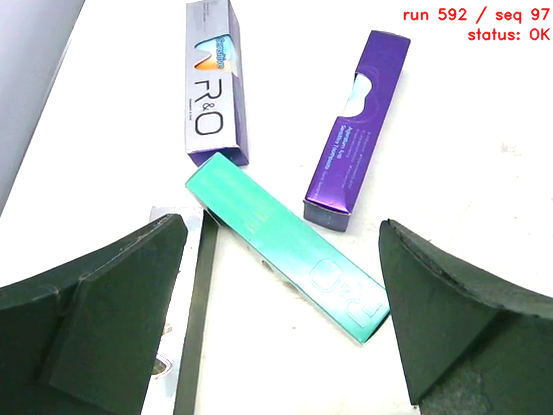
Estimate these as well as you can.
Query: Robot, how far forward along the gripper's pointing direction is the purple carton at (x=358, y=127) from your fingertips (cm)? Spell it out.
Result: seventeen centimetres
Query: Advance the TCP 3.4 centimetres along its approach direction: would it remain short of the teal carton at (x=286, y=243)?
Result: yes
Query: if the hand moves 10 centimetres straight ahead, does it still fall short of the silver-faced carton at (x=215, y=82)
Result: yes
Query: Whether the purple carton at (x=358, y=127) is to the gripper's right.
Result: yes
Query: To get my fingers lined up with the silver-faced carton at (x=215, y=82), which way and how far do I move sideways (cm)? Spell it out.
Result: left seven centimetres
